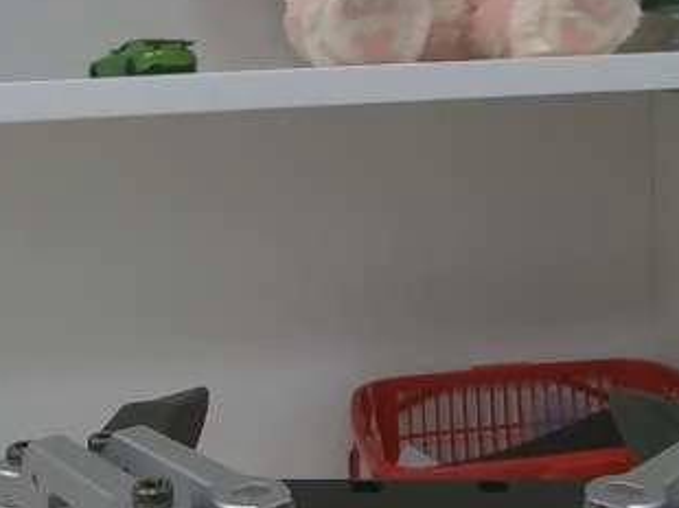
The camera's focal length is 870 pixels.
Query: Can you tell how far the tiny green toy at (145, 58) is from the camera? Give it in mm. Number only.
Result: 472
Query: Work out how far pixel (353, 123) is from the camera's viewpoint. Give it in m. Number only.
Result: 0.655
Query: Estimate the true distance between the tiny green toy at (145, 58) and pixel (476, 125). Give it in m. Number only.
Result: 0.286
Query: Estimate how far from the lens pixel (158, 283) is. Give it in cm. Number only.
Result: 66.4
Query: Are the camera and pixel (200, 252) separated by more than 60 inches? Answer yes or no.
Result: no
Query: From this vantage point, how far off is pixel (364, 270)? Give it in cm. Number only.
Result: 67.5
